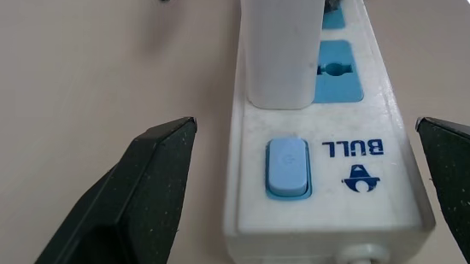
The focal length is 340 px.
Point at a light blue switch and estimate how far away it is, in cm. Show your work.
Position in the image: (287, 167)
Edge pixels: (287, 137), (287, 196)
Apparent size = 196 - 137 = 59 px
True size ≈ 1.7 cm
Distance = focal length * true size / apparent size = 340 * 1.7 / 59 = 9.8 cm
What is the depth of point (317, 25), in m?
0.09
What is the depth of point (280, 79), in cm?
10.1
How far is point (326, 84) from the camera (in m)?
0.12
